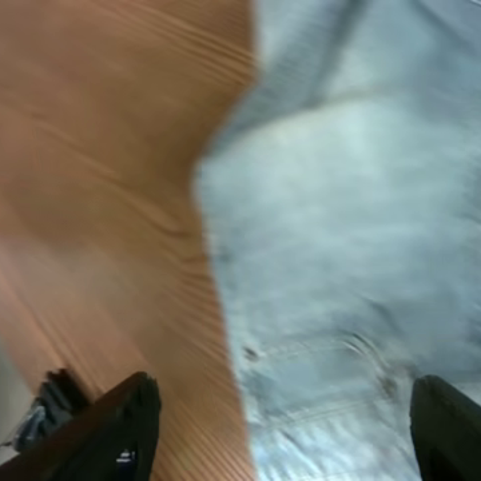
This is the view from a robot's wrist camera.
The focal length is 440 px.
Does the sky-blue garment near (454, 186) appear on the left or right relative to the tool tip? Use a full sentence. -> The lateral correction needed for the sky-blue garment is to the right.
How far does the TCP still need to travel forward to reach the level of the sky-blue garment? Use a full sentence. -> Along the gripper's pointing direction, the sky-blue garment lies ahead of the fingertips by 19.5 cm.
